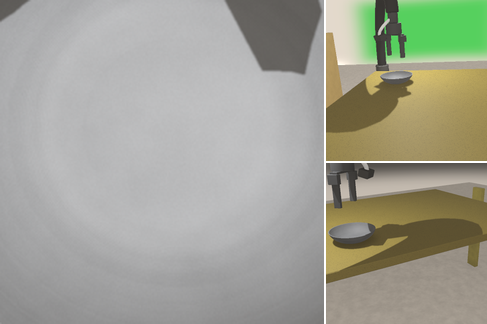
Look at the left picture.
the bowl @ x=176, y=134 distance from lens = 9 inches.
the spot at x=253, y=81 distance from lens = 9 inches.
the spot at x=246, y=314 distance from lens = 9 inches.
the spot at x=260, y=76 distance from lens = 9 inches.
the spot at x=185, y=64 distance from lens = 9 inches.
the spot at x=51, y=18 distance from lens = 8 inches.
